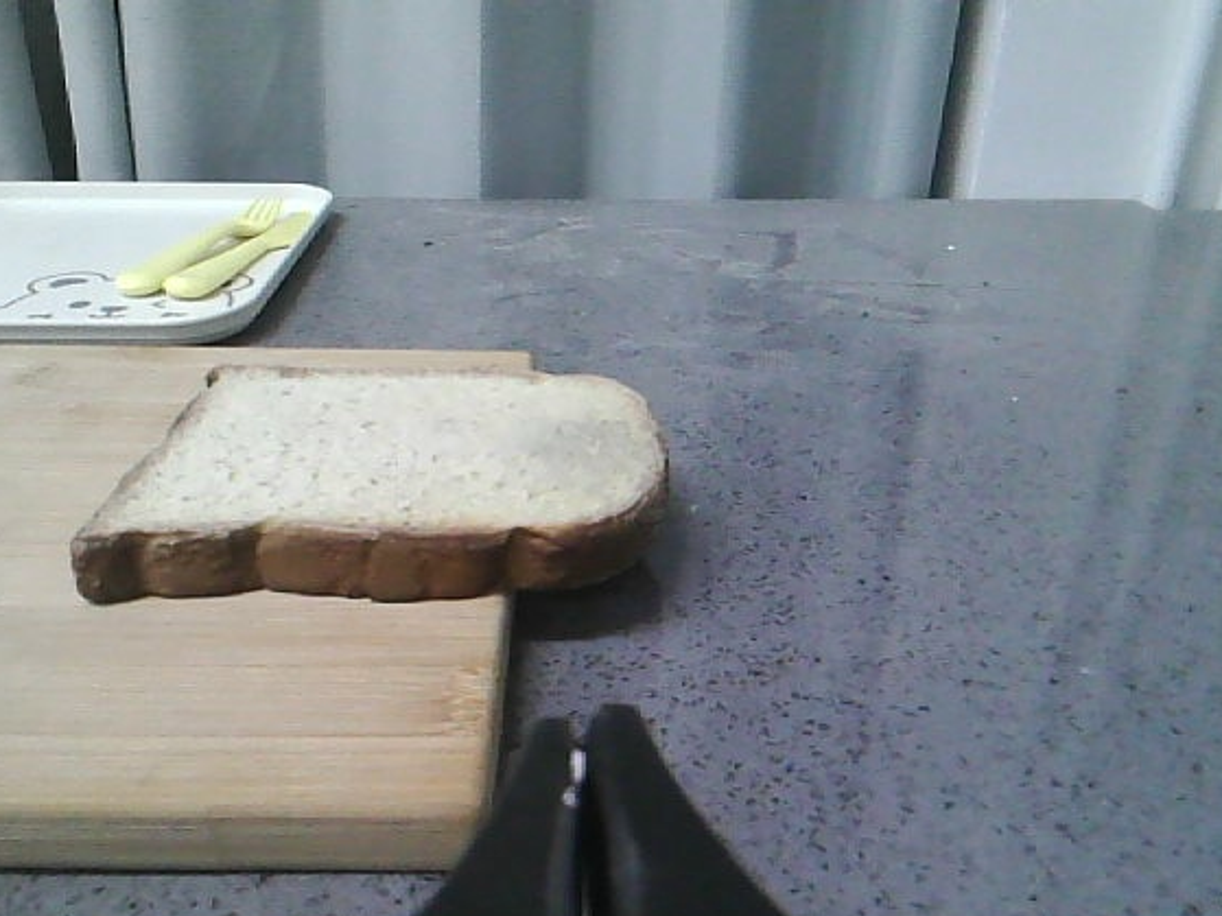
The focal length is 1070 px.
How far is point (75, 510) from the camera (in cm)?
29.7
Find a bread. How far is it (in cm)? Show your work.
Position in the image: (372, 482)
Endpoints: (116, 485), (665, 485)
Apparent size = 665 − 116 = 549 px
Physical size ≈ 13.8 cm
Distance = focal length × physical size / apparent size = 1070 × 13.8 / 549 = 26.9 cm
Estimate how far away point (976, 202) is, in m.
0.714
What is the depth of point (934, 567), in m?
0.302
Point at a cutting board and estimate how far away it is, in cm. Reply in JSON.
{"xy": [147, 700], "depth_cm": 22.4}
